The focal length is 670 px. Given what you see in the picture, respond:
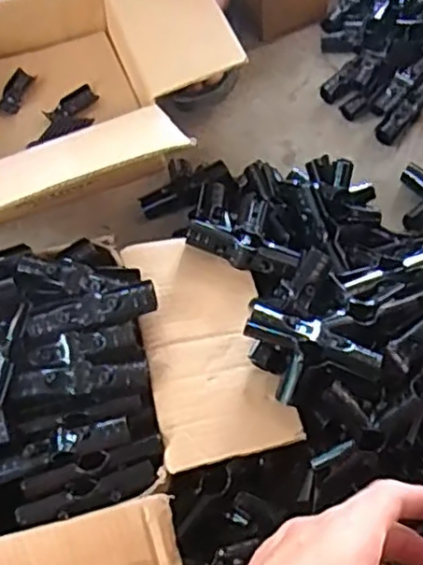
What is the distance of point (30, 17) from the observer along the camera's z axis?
1.020 m

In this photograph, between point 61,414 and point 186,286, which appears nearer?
point 61,414

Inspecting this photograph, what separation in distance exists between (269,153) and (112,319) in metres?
0.452

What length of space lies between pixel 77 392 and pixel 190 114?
517mm

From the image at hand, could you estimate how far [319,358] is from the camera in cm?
63.9

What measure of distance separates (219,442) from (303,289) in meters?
0.174

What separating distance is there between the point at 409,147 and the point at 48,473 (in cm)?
70.2

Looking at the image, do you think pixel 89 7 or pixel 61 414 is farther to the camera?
pixel 89 7

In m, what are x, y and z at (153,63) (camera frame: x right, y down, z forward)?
(-0.078, -0.294, 0.912)

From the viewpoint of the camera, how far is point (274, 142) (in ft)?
3.386

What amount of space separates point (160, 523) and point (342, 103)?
2.314 ft

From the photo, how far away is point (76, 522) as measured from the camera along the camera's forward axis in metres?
0.623

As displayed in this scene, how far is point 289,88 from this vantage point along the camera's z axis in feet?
3.561

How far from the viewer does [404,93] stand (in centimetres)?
102.4

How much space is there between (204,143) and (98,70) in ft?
0.677

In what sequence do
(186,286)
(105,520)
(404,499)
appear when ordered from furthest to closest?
1. (186,286)
2. (105,520)
3. (404,499)

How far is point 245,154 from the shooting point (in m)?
1.008

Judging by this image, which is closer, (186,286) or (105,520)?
(105,520)

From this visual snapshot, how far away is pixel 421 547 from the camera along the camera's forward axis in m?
0.349

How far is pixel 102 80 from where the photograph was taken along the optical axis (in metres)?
1.040

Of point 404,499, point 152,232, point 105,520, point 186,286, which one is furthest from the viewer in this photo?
point 152,232

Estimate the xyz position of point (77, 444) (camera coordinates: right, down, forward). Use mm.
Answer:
(-125, 151, 628)

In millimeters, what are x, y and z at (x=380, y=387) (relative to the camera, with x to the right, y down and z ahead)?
(166, 102, 657)
